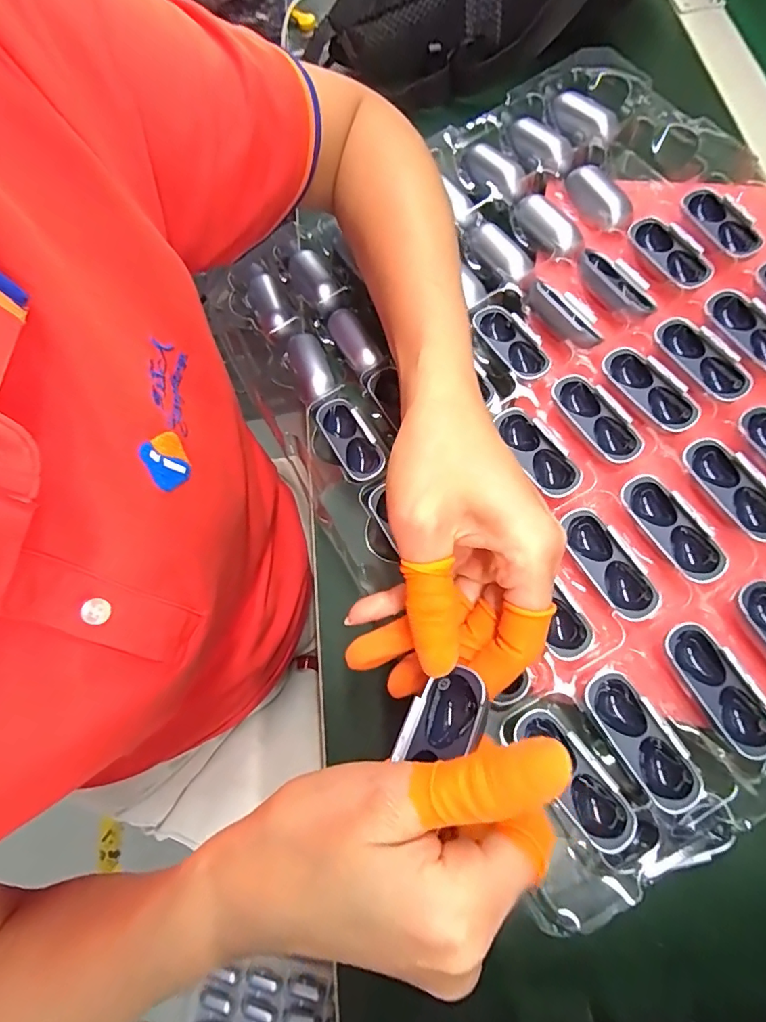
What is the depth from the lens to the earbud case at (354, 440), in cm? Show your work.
Edge pixels: (326, 401), (375, 479)
Actual span parallel to the image plane ~ 5.5 cm
Span in the image = sqrt((375 - 326)**2 + (479 - 401)**2) = 92 px
Focal length ~ 500 px
Distance from the camera = focal length * actual span / span in the image = 500 * 5.5 / 92 = 29.9 cm
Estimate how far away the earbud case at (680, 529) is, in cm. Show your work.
Edge pixels: (631, 481), (716, 577)
Actual span parallel to the image plane ~ 6.6 cm
Span in the image = sqrt((716 - 631)**2 + (577 - 481)**2) = 128 px
Distance from the camera = focal length * actual span / span in the image = 500 * 6.6 / 128 = 25.8 cm
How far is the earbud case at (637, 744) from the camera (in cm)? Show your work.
Edge pixels: (593, 681), (692, 808)
Actual span parallel to the image plane ~ 7.2 cm
Span in the image = sqrt((692 - 593)**2 + (808 - 681)**2) = 161 px
Distance from the camera = focal length * actual span / span in the image = 500 * 7.2 / 161 = 22.4 cm
